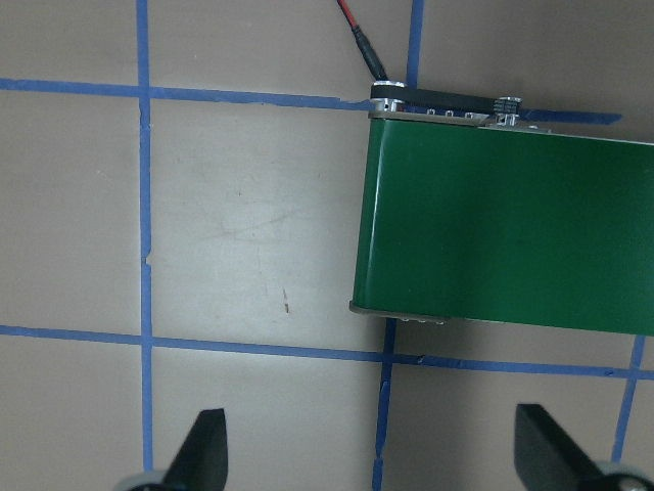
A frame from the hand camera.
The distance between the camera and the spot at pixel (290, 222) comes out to 445 millimetres.
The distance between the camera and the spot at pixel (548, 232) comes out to 367 millimetres.
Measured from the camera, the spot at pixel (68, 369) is 482 millimetres away.
